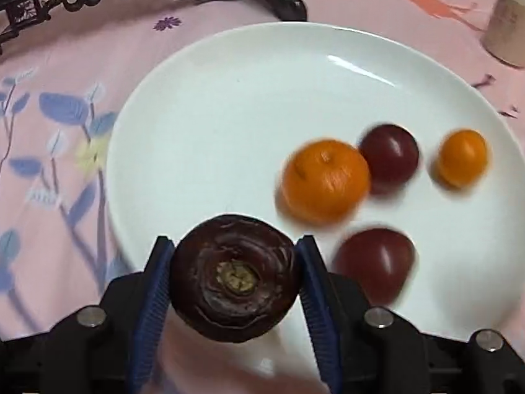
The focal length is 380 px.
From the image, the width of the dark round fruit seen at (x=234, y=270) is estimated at 1.5 inches.
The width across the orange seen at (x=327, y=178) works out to 1.6 inches.
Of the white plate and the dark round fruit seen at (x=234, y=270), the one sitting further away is the white plate.
